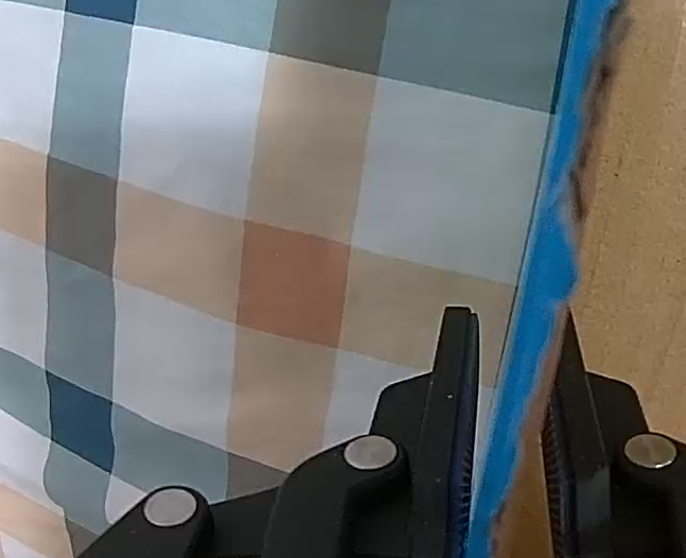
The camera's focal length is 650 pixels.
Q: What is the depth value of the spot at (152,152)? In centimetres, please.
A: Its depth is about 18.1 cm.
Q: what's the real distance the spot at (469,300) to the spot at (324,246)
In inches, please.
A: About 1.6 in apart.
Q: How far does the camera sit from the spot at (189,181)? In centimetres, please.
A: Approximately 18.0 cm.
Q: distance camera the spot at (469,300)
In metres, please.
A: Approximately 0.168 m.
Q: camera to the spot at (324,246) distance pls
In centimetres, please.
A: Around 17.4 cm.
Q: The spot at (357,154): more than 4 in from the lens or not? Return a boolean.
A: true
